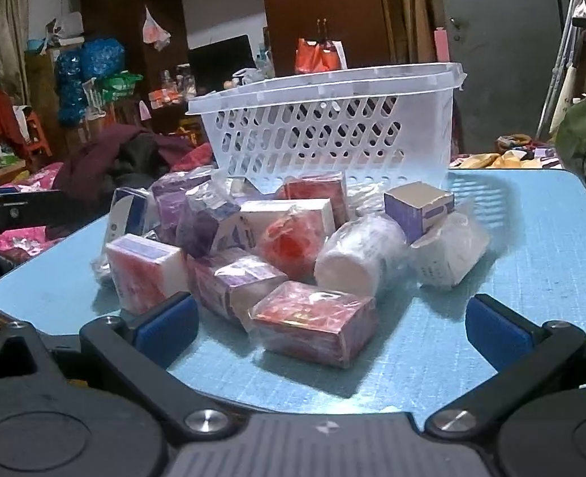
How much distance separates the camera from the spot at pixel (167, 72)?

I'd say 3.22 metres.

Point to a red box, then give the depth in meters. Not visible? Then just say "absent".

(314, 322), 0.22 metres

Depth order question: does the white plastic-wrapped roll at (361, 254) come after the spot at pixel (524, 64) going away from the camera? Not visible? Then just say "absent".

no

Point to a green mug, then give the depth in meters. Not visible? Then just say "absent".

absent

